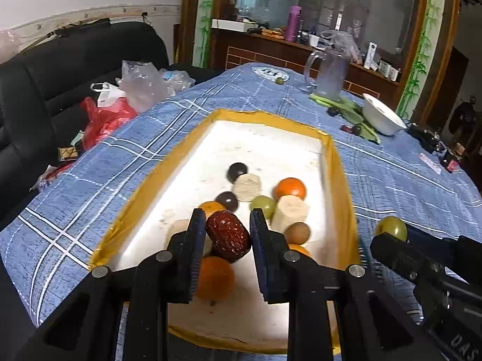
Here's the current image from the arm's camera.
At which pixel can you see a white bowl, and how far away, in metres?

(x=382, y=114), 0.411 m

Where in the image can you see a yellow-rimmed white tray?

(x=264, y=116)

